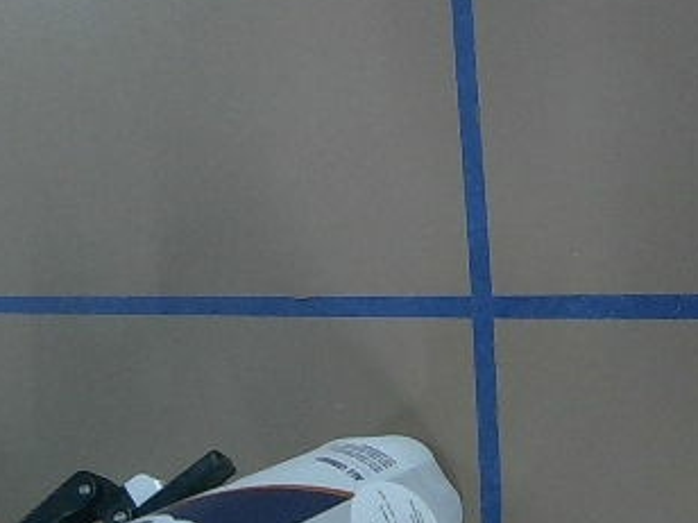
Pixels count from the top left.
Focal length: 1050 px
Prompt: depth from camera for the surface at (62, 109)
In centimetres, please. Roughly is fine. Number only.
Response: 59

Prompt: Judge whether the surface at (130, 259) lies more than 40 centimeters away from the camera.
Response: yes

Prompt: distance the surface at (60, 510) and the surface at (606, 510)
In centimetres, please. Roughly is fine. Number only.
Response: 22

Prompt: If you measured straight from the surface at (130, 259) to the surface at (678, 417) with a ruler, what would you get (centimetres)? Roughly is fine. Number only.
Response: 30

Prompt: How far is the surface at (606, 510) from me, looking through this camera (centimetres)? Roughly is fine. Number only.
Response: 44

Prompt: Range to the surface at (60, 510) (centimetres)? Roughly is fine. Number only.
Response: 40

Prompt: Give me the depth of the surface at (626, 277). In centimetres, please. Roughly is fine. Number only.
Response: 43

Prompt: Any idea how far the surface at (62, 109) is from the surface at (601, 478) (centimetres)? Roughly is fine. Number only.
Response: 35

